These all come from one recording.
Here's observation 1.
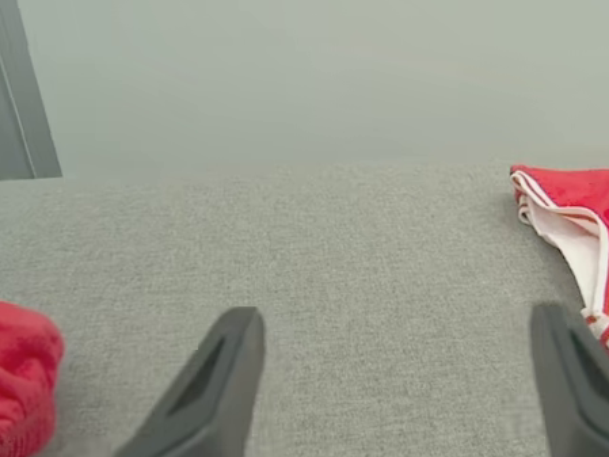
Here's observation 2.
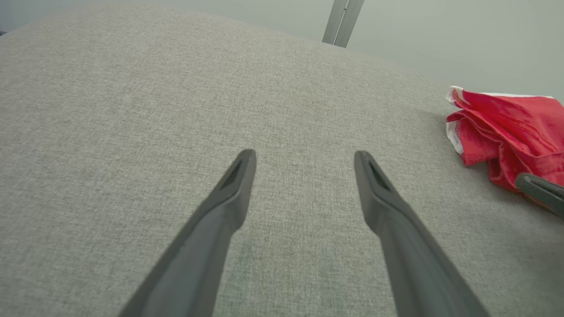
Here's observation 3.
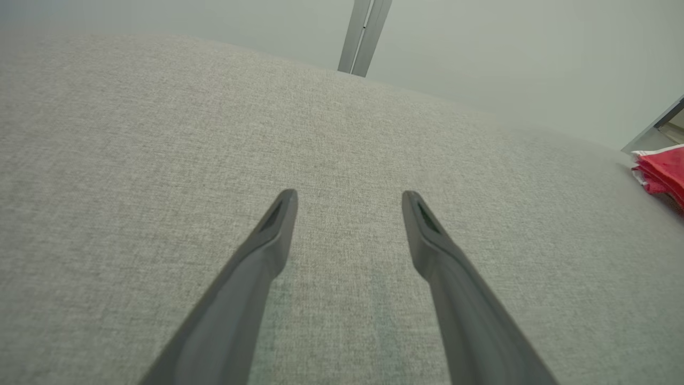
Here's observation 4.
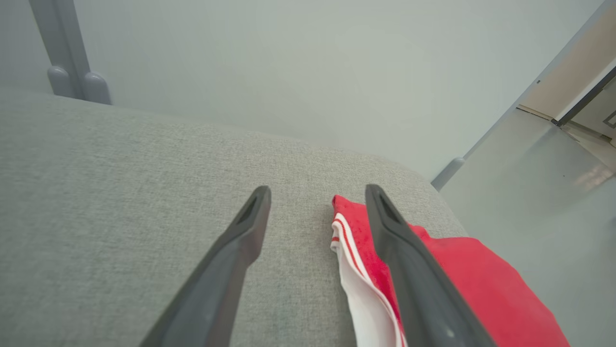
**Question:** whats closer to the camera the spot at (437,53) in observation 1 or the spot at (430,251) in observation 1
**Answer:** the spot at (430,251) in observation 1

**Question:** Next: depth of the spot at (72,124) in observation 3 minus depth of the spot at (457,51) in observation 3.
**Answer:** about -46 centimeters

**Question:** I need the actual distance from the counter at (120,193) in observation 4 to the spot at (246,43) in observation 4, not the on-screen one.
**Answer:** about 38 centimeters

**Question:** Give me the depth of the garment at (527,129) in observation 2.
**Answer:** about 20 centimeters

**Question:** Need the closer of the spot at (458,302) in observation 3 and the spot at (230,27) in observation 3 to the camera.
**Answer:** the spot at (458,302) in observation 3

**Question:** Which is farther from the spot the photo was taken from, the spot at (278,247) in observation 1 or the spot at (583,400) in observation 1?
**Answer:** the spot at (278,247) in observation 1

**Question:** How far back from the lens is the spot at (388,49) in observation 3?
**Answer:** about 61 centimeters

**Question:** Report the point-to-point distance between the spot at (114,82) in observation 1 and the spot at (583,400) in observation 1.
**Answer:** about 75 centimeters

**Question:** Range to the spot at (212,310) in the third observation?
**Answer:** about 6 centimeters

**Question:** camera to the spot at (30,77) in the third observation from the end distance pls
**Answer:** about 21 centimeters

